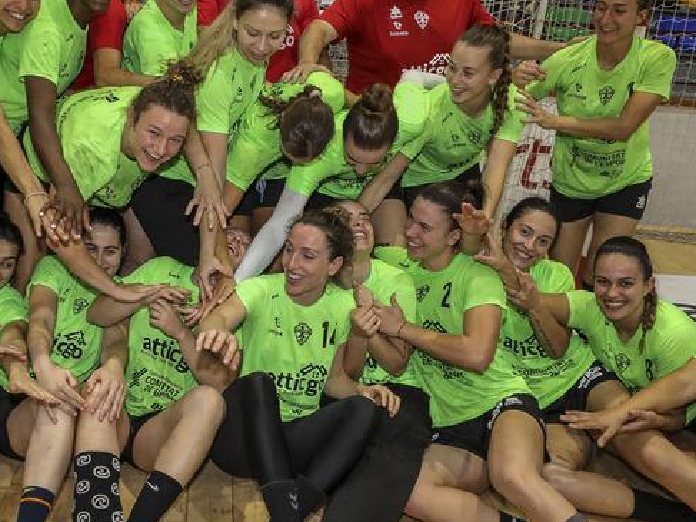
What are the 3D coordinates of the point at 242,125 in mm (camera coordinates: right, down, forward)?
(-435, -554, 3890)

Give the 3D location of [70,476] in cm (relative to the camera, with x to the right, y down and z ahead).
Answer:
(-106, 83, 359)

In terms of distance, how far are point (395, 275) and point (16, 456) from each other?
5.21ft

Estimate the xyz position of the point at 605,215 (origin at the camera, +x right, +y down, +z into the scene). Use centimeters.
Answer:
(126, -23, 506)

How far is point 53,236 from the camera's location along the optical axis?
335cm

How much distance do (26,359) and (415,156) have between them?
6.21 ft

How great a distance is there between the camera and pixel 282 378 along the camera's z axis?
135 inches

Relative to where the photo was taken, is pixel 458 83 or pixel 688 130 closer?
pixel 458 83

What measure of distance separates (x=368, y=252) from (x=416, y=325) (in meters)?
0.33

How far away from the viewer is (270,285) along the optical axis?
346 cm

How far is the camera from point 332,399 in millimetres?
3615

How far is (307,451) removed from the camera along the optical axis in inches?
132

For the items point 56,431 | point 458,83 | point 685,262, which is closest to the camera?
point 56,431

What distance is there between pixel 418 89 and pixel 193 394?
175 cm

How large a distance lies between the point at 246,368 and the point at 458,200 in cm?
102

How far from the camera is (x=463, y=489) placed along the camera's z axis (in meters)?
3.66

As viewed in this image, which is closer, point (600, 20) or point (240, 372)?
point (240, 372)

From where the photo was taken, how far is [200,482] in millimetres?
3788

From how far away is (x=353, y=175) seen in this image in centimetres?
418

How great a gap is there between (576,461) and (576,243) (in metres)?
1.58

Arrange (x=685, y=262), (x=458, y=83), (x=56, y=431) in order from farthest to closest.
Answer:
(x=685, y=262) > (x=458, y=83) > (x=56, y=431)

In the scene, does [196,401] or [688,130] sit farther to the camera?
[688,130]

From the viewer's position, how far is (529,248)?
381cm
